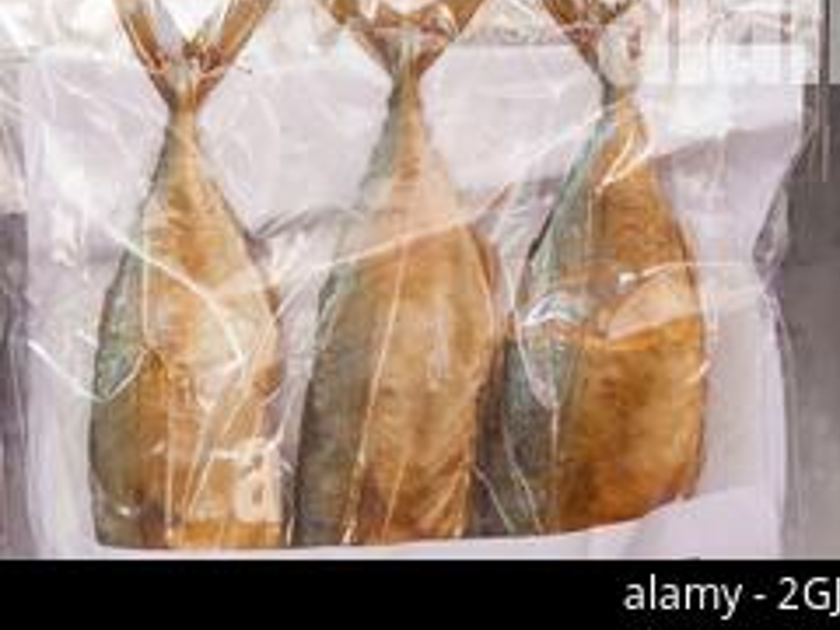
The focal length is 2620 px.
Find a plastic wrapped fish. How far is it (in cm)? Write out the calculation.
Location: (600, 337)
Endpoints: (586, 526), (614, 8)
Size in pixels = sqrt((614 - 586)**2 + (526 - 8)**2) = 519 px
True size ~ 15.4 cm
Depth = focal length * true size / size in pixels = 2620 * 15.4 / 519 = 77.7 cm
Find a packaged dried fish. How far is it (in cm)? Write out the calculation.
Location: (421, 239)
Endpoints: (29, 232), (778, 246)
Size in pixels = sqrt((778 - 29)**2 + (246 - 232)**2) = 749 px
True size ~ 22.8 cm
Depth = focal length * true size / size in pixels = 2620 * 22.8 / 749 = 79.8 cm
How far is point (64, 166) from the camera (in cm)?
79.6
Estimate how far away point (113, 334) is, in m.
0.777
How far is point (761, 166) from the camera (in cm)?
80.6
